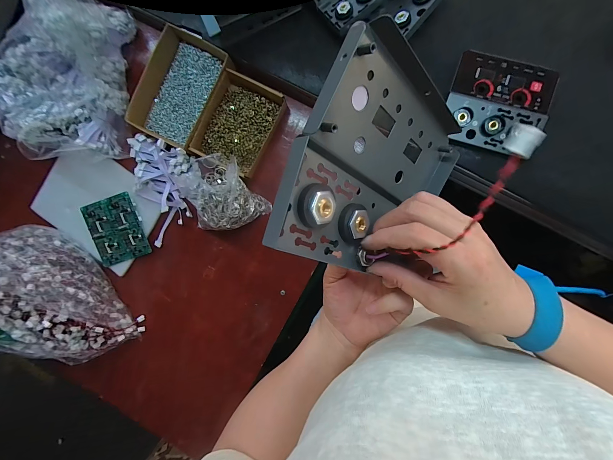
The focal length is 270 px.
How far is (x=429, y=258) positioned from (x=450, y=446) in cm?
10.7

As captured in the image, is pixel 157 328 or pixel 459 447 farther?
pixel 157 328

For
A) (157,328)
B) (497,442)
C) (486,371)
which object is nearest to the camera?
(497,442)

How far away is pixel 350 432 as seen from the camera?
0.536 feet

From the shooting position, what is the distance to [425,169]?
251 mm

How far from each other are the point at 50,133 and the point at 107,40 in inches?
9.03

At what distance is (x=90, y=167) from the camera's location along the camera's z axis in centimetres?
58.9

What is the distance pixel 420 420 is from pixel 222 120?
1.834 ft

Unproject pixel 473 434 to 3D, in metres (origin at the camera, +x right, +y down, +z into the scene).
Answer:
(0.097, 0.119, 0.157)

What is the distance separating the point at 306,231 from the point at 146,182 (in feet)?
1.720

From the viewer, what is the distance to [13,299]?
483mm

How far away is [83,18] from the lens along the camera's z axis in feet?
1.619

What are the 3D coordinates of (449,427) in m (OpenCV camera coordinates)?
(0.085, 0.117, 0.161)

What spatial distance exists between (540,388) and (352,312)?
141mm

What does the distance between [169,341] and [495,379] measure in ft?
2.012

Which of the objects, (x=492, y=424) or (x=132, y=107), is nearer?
(x=492, y=424)

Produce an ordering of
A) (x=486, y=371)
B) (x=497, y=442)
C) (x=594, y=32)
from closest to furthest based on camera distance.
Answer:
(x=497, y=442), (x=486, y=371), (x=594, y=32)

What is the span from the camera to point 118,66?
1.853ft

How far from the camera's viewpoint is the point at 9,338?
18.68 inches

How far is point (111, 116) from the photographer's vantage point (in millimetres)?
558

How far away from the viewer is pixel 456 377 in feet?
0.612

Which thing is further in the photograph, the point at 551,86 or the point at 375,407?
the point at 551,86

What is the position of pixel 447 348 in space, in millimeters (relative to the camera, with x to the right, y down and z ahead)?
(114, 96, 219)
